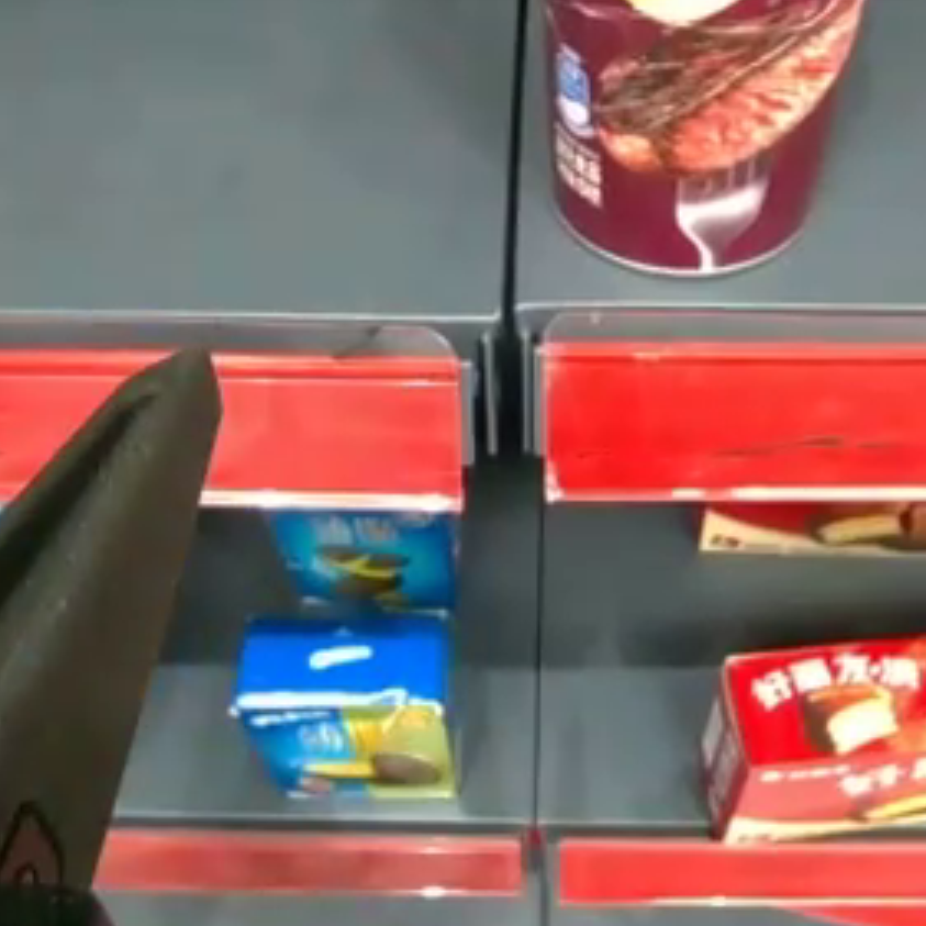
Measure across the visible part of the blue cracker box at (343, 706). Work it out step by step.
Physical size ≈ 10.2 cm
Edge pixels: (232, 706), (446, 706)
Apparent size = 446 - 232 = 214 px
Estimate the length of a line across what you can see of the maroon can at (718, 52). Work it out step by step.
Physical size ≈ 6.1 cm
Edge pixels: (551, 52), (848, 52)
Apparent size = 848 - 551 = 297 px
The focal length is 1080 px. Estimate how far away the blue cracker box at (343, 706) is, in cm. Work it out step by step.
Depth = focal length × physical size / apparent size = 1080 × 10.2 / 214 = 51.5 cm
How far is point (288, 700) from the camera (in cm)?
51.8
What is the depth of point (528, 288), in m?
0.262
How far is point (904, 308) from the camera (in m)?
0.251
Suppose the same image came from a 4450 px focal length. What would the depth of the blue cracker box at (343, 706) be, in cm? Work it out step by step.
Depth = focal length × physical size / apparent size = 4450 × 10.2 / 214 = 212.1 cm
